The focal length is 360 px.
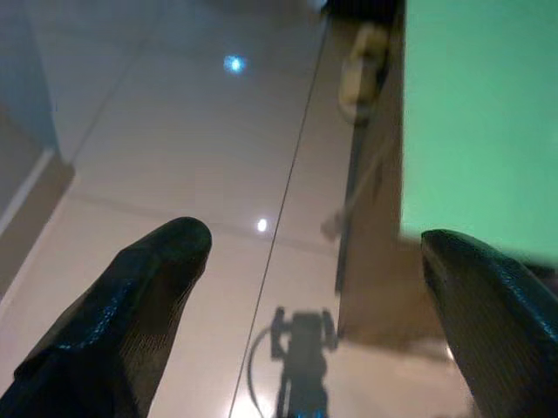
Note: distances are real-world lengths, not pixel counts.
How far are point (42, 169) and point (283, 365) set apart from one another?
0.672m

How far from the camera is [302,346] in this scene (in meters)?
0.722

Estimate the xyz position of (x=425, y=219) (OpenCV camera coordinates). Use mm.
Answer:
(85, 5, 209)

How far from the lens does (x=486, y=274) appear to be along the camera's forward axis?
0.073 meters

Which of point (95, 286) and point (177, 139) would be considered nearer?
point (95, 286)

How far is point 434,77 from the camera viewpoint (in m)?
0.262

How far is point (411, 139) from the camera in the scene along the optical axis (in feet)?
0.770

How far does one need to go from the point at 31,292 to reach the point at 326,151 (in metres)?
0.741

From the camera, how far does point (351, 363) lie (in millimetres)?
710

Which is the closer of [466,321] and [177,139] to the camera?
[466,321]

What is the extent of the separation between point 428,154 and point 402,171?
24 mm

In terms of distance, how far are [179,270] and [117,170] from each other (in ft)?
2.885

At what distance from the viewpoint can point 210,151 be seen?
89.0 cm

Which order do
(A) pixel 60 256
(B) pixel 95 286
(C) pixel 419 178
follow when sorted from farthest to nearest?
(A) pixel 60 256 → (C) pixel 419 178 → (B) pixel 95 286

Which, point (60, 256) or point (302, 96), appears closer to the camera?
point (60, 256)

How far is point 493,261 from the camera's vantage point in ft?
0.247

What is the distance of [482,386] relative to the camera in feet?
0.237

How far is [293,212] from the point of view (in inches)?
32.94

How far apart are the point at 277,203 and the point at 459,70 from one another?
0.602 metres

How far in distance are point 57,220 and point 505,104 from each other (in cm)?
88.9

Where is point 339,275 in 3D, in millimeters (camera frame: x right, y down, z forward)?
(128, 145, 782)

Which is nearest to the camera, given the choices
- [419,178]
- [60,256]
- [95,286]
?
[95,286]

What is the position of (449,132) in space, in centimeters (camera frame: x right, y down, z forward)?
(11.4, -5.3, 23.9)
